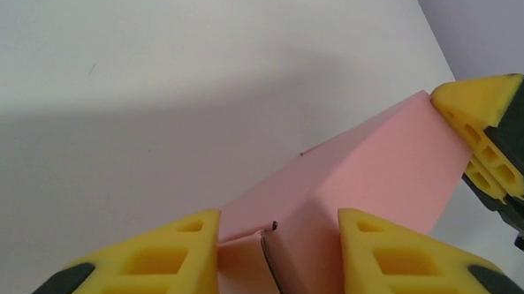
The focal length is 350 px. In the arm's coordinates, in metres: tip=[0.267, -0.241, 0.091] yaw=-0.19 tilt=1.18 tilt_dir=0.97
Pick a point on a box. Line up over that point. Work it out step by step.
Box: at (389, 162)
Where the gripper would land: (286, 229)
Gap right in the image: about 0.045 m
Gap up in the image: about 0.029 m
Image right, in the arm's axes = (cos(yaw), sin(yaw)) = (cos(-0.19), sin(-0.19)) = (0.982, -0.189)
Image up, in the arm's axes = (-sin(yaw), cos(yaw)) = (0.189, 0.982)
Move = gap right * image right + gap up * image up = 0.045 * (0.982, -0.189) + 0.029 * (0.189, 0.982) = (0.050, 0.020) m
Target = tip + move = (0.267, -0.241) + (0.050, 0.020) = (0.317, -0.221) m
Distance to move = sqrt(0.050^2 + 0.020^2) = 0.054 m
Lined up before moving (within 0.02 m)? 0.054 >= 0.02, so no
